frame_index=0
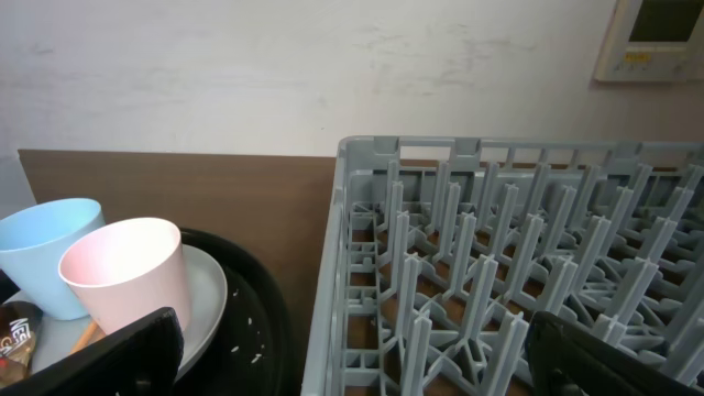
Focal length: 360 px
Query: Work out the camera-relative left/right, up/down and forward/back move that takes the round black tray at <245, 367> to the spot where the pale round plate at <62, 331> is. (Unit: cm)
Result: Left: 15.8 cm, up: 1.6 cm and forward: 2.6 cm
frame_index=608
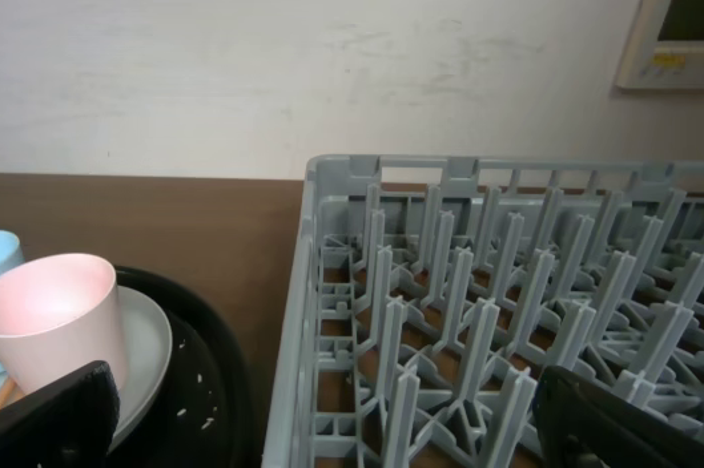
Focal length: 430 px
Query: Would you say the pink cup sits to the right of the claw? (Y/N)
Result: N
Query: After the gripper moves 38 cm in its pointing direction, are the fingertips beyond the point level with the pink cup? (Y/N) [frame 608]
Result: Y
